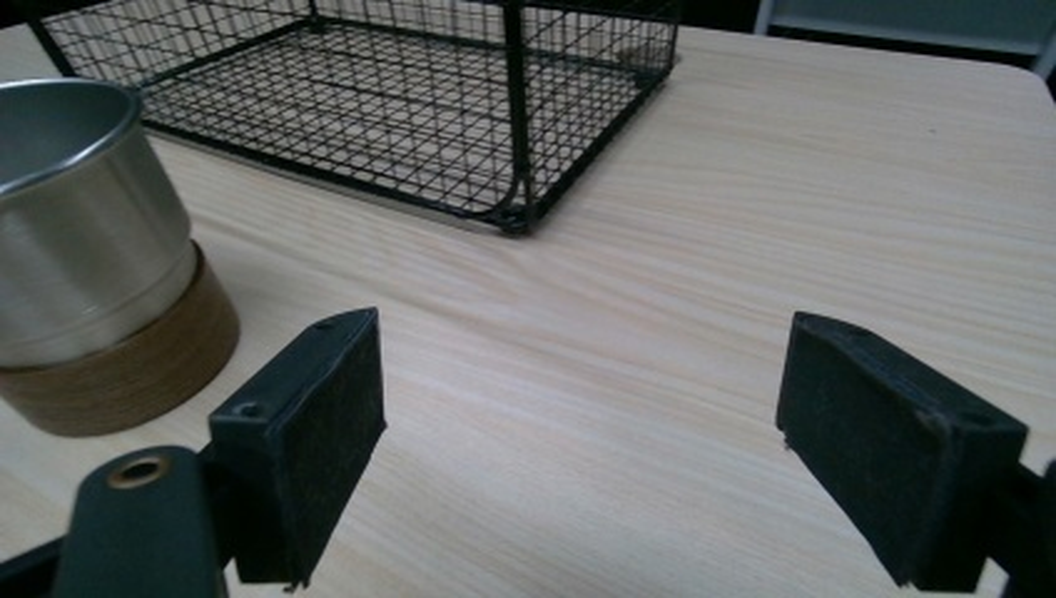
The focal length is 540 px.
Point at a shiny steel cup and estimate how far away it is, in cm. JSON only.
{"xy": [98, 252], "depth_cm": 13.9}
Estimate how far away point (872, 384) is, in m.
0.071
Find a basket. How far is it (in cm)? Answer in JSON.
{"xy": [409, 71], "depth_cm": 38.8}
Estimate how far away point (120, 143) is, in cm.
13.8
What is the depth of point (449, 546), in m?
0.142
